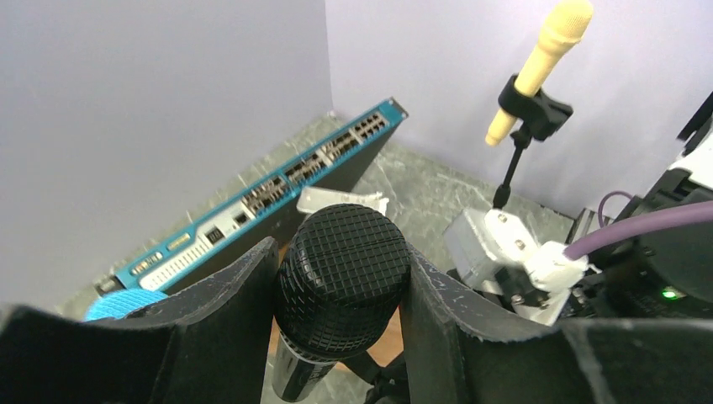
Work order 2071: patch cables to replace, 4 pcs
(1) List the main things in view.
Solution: Gripper, two microphones, network device, purple cable, white connector
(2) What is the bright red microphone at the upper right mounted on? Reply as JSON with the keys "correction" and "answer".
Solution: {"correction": "The microphone at the upper right is yellow, not red.", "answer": "a black clip on a stand"}
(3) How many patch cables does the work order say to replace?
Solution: 4 pcs
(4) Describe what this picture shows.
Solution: A dark gripper holds an object with a rounded mesh head above a grey surface, with a rack-style network device and other equipment around it.
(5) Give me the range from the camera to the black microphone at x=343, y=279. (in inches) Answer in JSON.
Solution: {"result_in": 4.1}
